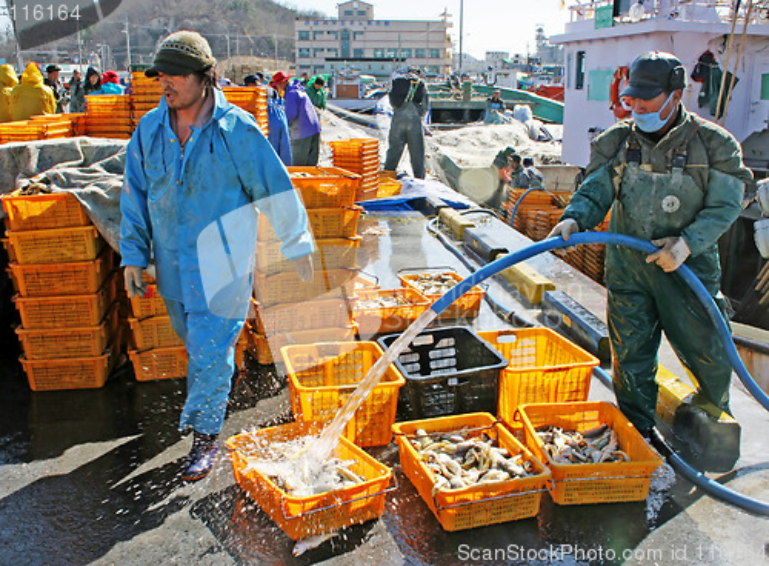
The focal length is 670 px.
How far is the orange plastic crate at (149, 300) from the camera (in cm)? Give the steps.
Endpoints: (130, 305), (163, 299)
Real size: about 22.6 cm
Size in the image = sqrt((163 - 130)^2 + (305 - 299)^2) = 34 px
Distance = focal length * real size / size in the image = 670 * 22.6 / 34 = 445.4 cm
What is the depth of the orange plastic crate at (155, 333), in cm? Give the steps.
Endpoints: (130, 346), (183, 342)
Real size: about 35.4 cm
Size in the image = sqrt((183 - 130)^2 + (346 - 342)^2) = 53 px
Distance = focal length * real size / size in the image = 670 * 35.4 / 53 = 447.5 cm
